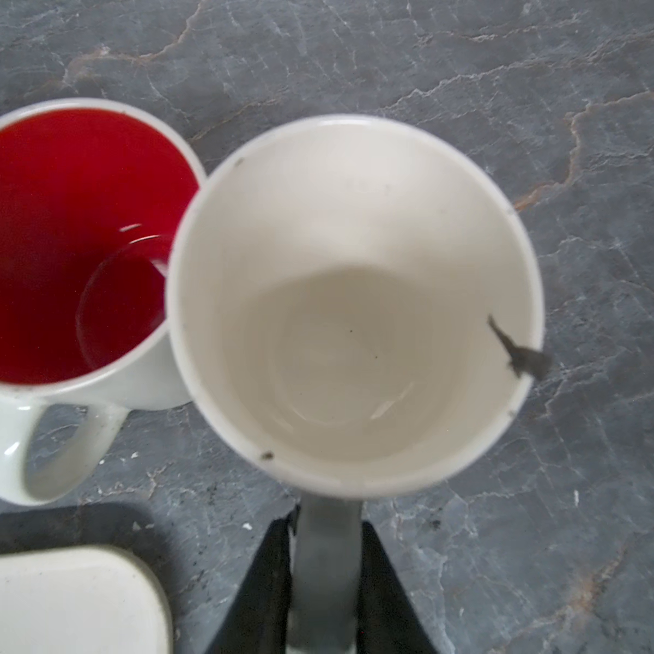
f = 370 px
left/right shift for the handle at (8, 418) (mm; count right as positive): -85
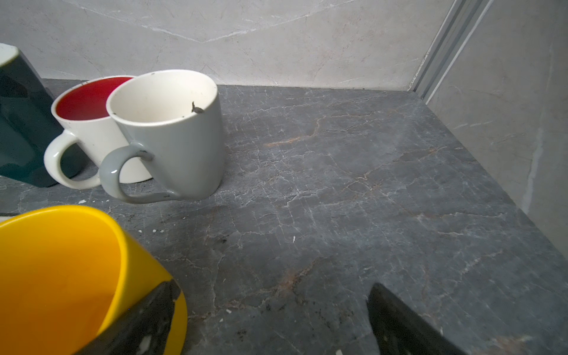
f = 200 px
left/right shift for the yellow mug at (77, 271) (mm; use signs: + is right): -110
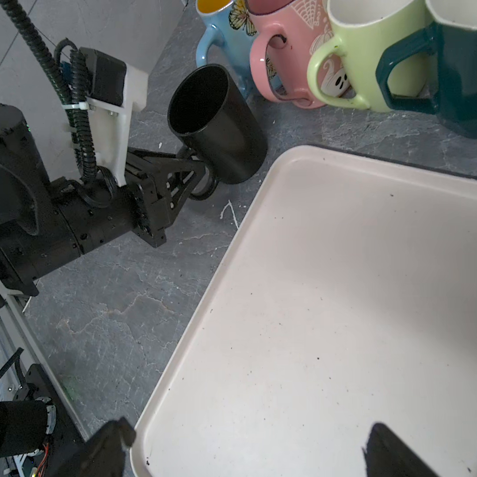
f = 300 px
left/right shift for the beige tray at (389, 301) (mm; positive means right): 125
